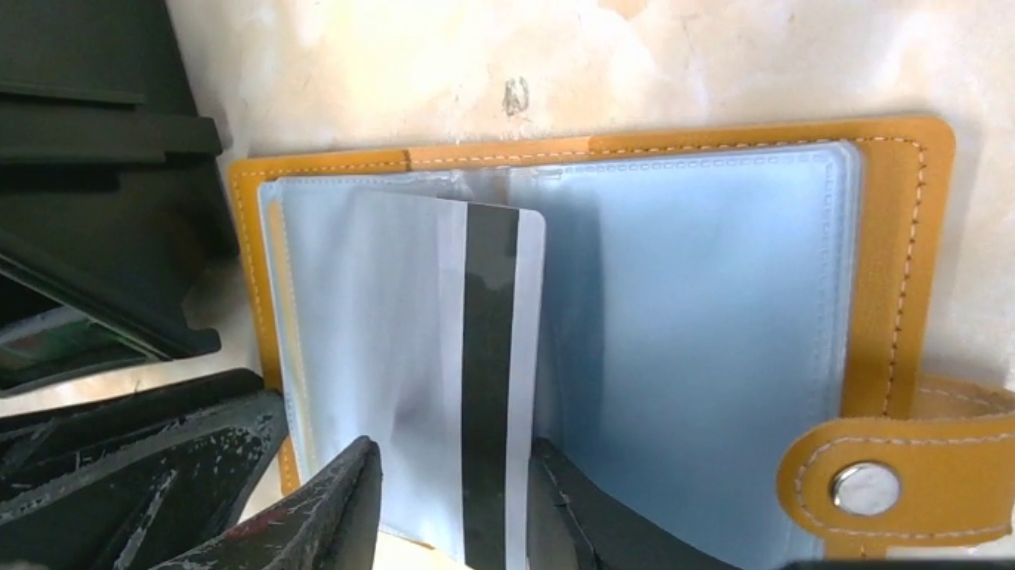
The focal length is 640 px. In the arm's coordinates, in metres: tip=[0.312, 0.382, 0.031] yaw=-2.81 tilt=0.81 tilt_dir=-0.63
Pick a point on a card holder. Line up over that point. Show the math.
Card holder: at (943, 430)
Where the gripper would land: (453, 447)
Gap right in the image ~ 0.089 m
Gap up in the image ~ 0.023 m
Image right, in the arm's axes = (cos(yaw), sin(yaw)) = (cos(-2.81), sin(-2.81)) = (-0.946, -0.326)
Image up, in the arm's axes = (-sin(yaw), cos(yaw)) = (0.326, -0.946)
Move = gap right * image right + gap up * image up = 0.089 * (-0.946, -0.326) + 0.023 * (0.326, -0.946) = (-0.077, -0.051) m
Goal = tip + move = (0.312, 0.382) + (-0.077, -0.051) = (0.235, 0.331) m
Distance to move = sqrt((-0.077)**2 + (-0.051)**2) = 0.092 m
Lined up to begin with (within 0.02 m)? 0.092 >= 0.02, so no
